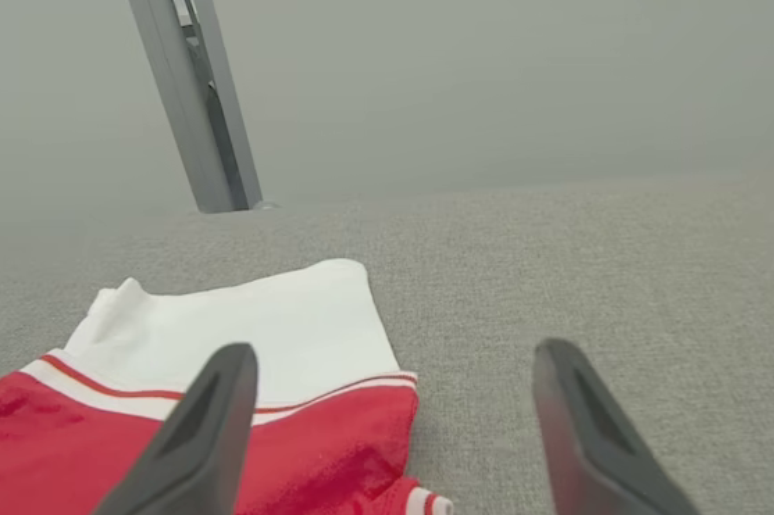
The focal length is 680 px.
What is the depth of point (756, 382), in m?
0.23
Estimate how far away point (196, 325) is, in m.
0.29
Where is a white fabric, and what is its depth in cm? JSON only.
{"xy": [303, 314], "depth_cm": 29.1}
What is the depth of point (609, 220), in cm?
35.2
